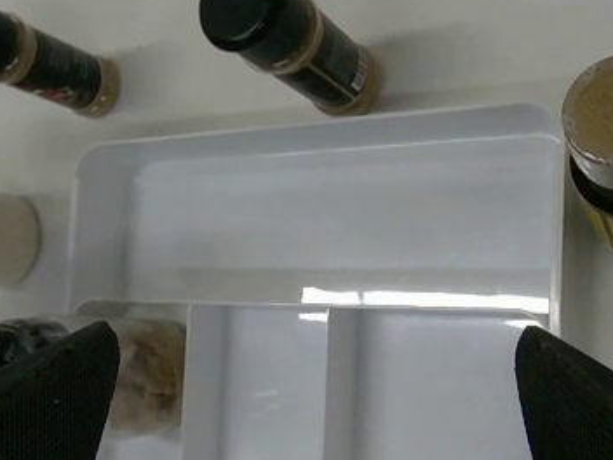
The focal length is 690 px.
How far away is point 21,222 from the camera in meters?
0.45

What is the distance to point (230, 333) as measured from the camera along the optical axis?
37.8 cm

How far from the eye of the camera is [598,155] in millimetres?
158

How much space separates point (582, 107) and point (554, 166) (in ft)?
0.49

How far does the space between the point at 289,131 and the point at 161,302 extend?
0.13 meters

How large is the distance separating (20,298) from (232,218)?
17.7 centimetres

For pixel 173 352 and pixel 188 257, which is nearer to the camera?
pixel 173 352

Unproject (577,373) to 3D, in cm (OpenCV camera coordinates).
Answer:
(4.4, 2.3, 10.8)

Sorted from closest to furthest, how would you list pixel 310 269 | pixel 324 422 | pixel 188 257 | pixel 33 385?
1. pixel 33 385
2. pixel 324 422
3. pixel 310 269
4. pixel 188 257

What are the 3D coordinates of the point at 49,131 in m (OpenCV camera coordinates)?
(-0.174, -0.066, 0.473)

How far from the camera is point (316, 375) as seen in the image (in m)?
0.35

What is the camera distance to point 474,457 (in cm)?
30.4

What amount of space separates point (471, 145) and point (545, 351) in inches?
8.48

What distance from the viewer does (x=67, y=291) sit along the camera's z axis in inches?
15.26

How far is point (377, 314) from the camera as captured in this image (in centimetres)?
33.8

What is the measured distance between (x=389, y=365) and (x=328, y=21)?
16.3 cm

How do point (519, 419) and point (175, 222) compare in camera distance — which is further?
point (175, 222)

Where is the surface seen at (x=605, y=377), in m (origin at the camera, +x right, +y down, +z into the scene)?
(0.047, 0.023, 0.105)

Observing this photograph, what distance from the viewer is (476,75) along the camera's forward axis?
13.07 inches

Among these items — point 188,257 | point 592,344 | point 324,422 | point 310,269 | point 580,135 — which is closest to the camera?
point 580,135

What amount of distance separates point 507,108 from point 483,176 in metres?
0.04

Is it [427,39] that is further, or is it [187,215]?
[187,215]

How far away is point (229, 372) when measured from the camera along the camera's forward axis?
375 millimetres
